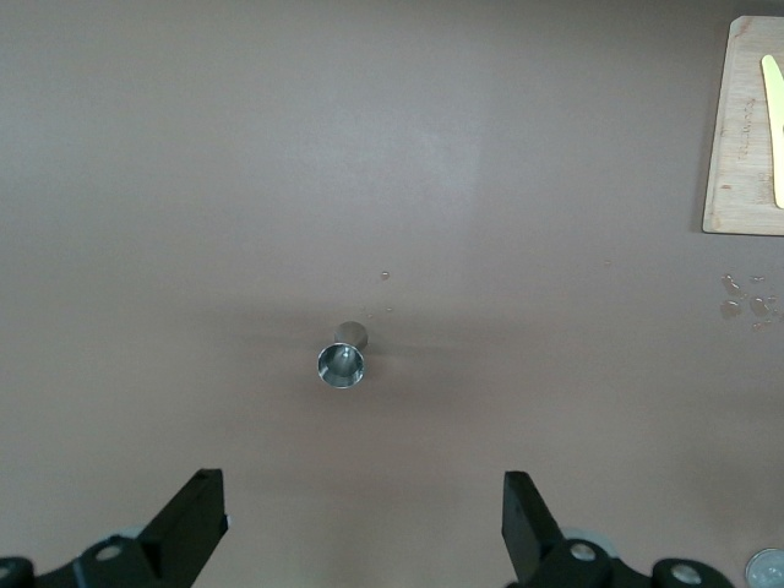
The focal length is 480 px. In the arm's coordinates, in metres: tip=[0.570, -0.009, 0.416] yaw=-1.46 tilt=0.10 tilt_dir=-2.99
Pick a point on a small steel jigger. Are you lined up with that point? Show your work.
Small steel jigger: at (342, 361)
Where the gripper would land: (385, 284)
Offset right in the image ≈ -0.046 m
Offset up in the image ≈ -0.067 m
Image right, in the arm's axes = (cos(yaw), sin(yaw)) = (cos(-1.46), sin(-1.46)) = (0.111, -0.994)
Image up, in the arm's axes = (-sin(yaw), cos(yaw)) = (0.994, 0.111)
Move = offset right × image right + offset up × image up = -0.046 × (0.111, -0.994) + (-0.067) × (0.994, 0.111) = (-0.072, 0.038) m
Target = tip + move = (0.570, -0.009) + (-0.072, 0.038) = (0.498, 0.029) m
Length of the move = √((-0.072)² + 0.038²) = 0.081 m
Lined up (within 0.02 m)? 0.081 ≥ 0.02, so no
